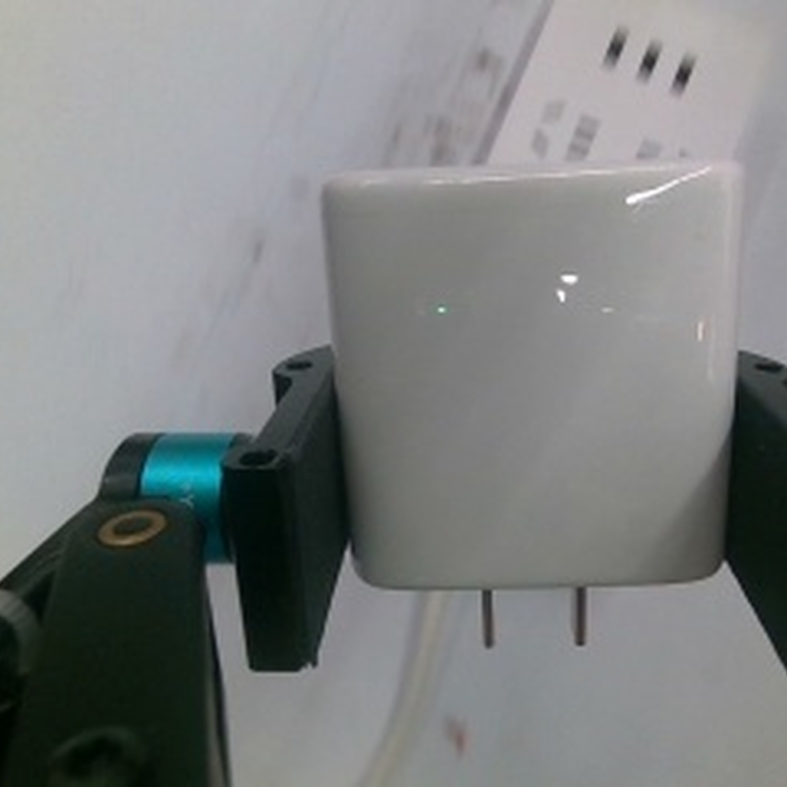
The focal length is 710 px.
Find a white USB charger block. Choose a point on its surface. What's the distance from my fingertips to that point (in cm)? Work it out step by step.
Where the fingertips would meet: pixel (523, 441), depth ≈ 11.4 cm
White USB charger block: pixel (536, 283), depth ≈ 8.6 cm
Forward = object depth - fingertip depth = 8.6 - 11.4 = -2.8 cm
Right of the fingertips ≈ -0.1 cm
Down from the fingertips ≈ -2.1 cm
Straight-line distance = sqrt(forward^2 + right^2 + down^2) = sqrt((-2.8)^2 + (-0.1)^2 + (-2.1)^2) = 3.5 cm
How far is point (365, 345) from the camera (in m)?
0.089
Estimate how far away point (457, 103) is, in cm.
30.2
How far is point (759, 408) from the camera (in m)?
0.089
